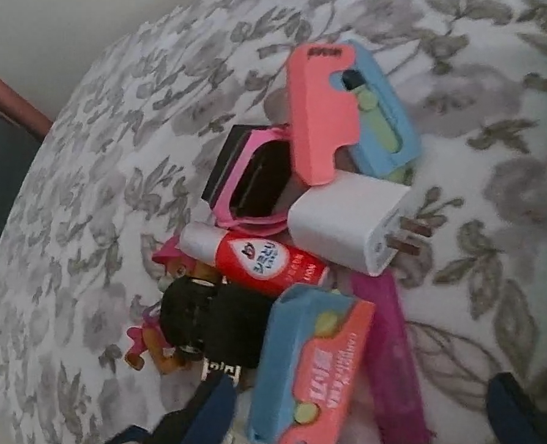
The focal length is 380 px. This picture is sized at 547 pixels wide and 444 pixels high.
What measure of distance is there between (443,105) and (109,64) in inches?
26.06

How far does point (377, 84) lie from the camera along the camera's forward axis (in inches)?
6.83

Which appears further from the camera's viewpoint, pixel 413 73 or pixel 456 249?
pixel 413 73

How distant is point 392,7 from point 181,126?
20.7 centimetres

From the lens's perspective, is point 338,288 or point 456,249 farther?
point 338,288

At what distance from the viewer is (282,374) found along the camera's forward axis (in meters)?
0.133

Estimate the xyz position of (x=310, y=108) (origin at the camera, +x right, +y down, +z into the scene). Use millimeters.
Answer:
(15, -53, 168)

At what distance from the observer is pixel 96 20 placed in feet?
2.389

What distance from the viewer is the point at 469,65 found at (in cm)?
19.2

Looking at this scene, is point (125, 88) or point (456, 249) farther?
point (125, 88)

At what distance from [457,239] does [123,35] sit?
0.809 meters

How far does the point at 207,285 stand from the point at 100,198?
0.865 feet

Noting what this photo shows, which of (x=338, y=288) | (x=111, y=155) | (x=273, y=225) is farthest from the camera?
(x=111, y=155)

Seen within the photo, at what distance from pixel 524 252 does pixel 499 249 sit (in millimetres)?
12

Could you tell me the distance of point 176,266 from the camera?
20.6 centimetres

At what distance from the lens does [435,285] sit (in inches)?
5.98

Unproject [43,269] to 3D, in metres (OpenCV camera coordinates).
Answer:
(-0.290, 0.046, 0.404)

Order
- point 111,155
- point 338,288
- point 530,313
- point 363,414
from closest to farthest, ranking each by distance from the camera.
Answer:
point 530,313
point 363,414
point 338,288
point 111,155

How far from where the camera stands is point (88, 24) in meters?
0.748

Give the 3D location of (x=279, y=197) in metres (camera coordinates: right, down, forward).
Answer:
(0.003, -0.015, 0.226)

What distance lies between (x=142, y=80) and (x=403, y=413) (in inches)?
19.32

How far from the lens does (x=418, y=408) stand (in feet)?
0.414

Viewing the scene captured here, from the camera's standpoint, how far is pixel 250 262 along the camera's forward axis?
175 mm
